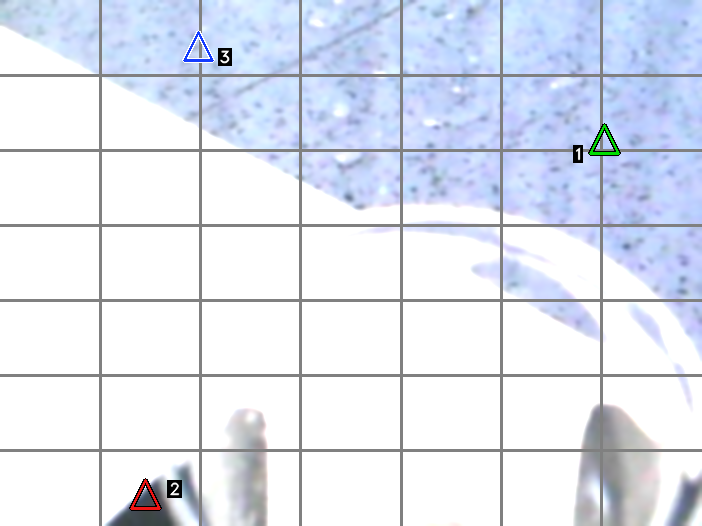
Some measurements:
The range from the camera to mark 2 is 9.6 cm.
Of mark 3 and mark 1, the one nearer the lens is mark 1.
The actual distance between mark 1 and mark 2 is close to 18.5 cm.
